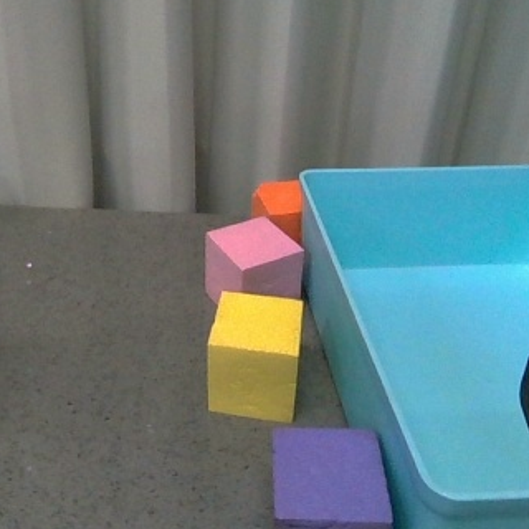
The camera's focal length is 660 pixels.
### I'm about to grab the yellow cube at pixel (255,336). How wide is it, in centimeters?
5.8 cm.

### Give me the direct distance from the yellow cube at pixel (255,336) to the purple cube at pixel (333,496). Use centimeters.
12.5 cm.

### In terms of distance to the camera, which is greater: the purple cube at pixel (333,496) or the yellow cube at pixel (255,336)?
The yellow cube.

